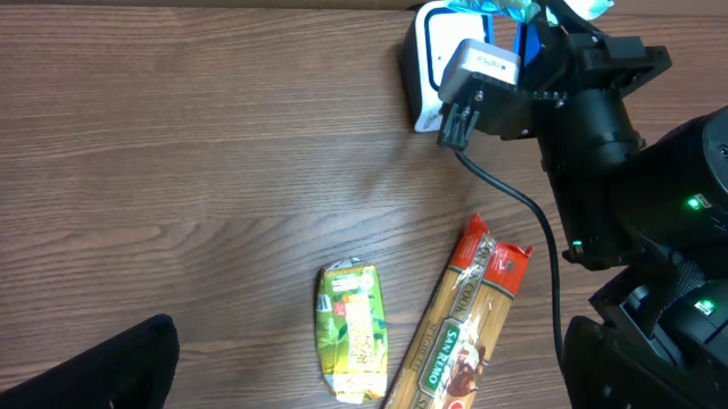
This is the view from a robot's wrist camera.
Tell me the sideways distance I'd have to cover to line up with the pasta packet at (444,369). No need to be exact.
3 in right to line up with the pasta packet at (444,369).
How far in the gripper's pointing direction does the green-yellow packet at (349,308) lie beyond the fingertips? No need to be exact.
9 in.
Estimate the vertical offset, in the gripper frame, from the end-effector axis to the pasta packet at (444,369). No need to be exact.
In the gripper's own frame, the vertical correction needed to align with the pasta packet at (444,369) is 10 in down.
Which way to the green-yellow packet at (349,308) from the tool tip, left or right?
The green-yellow packet at (349,308)? left.
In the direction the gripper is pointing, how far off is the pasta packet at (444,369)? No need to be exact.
8 in ahead.
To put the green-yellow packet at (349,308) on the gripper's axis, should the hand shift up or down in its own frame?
To aim directly at the green-yellow packet at (349,308), the end effector must shift, in its own frame, down.
